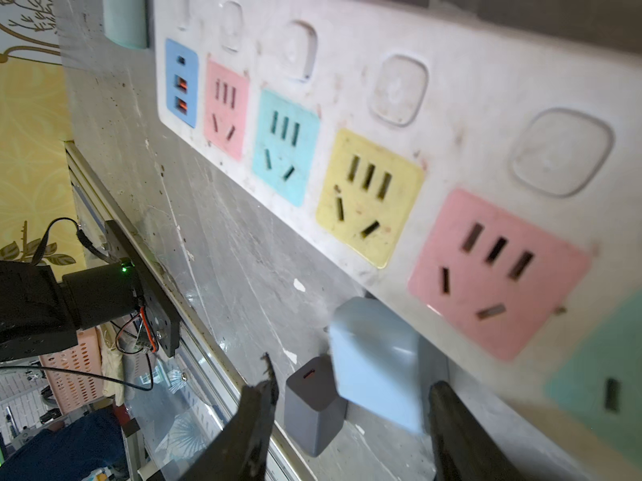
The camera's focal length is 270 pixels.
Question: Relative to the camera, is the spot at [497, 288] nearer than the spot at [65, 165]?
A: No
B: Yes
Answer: B

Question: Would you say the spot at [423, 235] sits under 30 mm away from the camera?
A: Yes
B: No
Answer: B

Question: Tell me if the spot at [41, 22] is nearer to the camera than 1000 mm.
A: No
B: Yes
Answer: B

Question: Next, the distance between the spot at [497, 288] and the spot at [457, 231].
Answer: 17 mm

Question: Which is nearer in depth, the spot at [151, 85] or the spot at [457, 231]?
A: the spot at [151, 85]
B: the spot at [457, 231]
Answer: B

